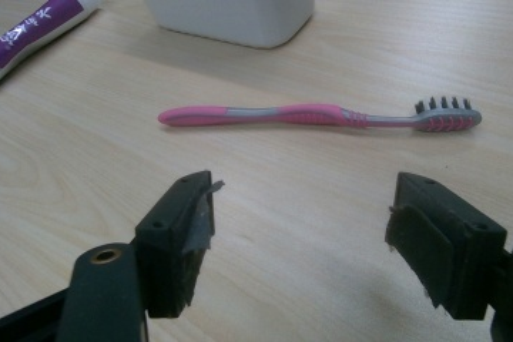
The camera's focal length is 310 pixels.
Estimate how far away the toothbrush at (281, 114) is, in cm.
18.0
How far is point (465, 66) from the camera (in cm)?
19.2
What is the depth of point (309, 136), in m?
0.180
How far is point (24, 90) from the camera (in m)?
0.265
